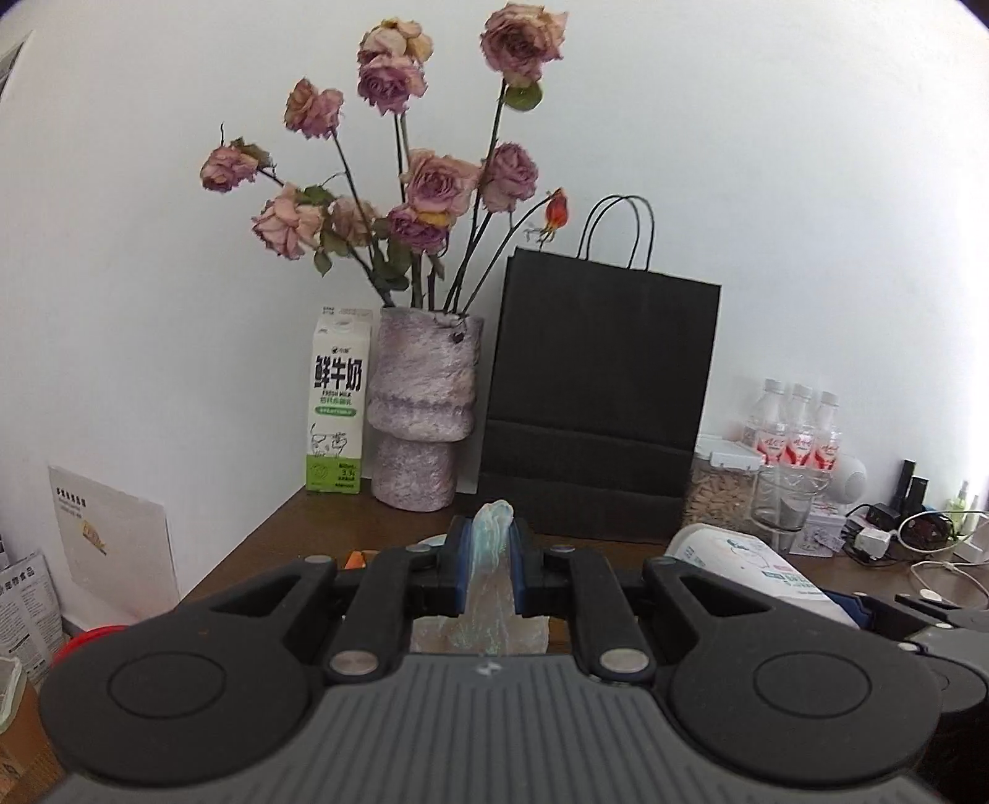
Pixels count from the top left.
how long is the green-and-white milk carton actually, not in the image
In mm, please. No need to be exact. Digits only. 233
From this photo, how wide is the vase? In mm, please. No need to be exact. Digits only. 127
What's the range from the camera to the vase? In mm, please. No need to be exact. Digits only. 510
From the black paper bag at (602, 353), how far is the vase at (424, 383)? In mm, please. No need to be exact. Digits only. 205
